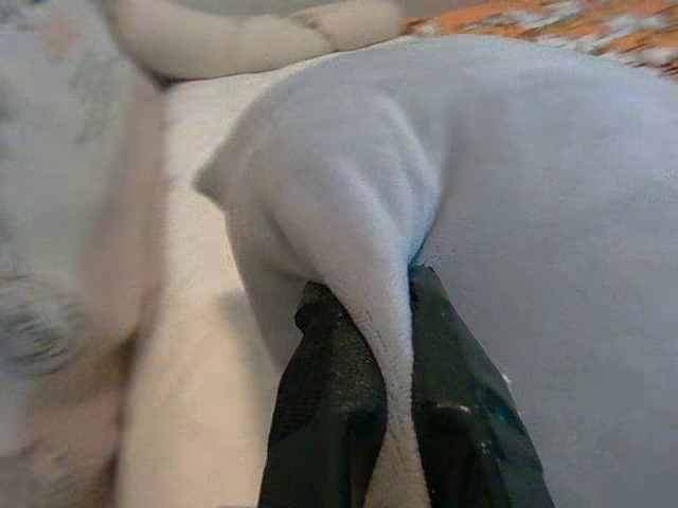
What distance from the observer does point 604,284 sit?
97 millimetres

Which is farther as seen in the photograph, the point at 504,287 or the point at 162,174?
the point at 162,174

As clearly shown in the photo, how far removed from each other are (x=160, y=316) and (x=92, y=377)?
13.1cm

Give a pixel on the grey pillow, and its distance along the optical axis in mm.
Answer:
(529, 211), 109 mm

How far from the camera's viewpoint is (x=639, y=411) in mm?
83

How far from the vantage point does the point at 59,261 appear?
0.299 metres

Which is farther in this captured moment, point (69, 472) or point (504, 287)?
point (69, 472)

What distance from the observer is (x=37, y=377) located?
0.237m

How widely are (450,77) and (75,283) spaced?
0.950 feet

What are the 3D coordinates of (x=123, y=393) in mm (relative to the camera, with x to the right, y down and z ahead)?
(-158, 99, 315)

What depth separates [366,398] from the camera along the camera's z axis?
0.061 meters

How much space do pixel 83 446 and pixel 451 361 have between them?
28.1 centimetres

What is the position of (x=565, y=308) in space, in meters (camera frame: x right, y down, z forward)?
(0.050, 0.012, 0.096)

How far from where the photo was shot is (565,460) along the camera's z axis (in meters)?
0.077

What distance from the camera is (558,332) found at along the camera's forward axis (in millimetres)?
93

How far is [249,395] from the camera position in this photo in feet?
1.121

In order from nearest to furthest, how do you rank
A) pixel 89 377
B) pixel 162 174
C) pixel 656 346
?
pixel 656 346
pixel 89 377
pixel 162 174

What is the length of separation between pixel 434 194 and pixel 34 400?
0.802 ft
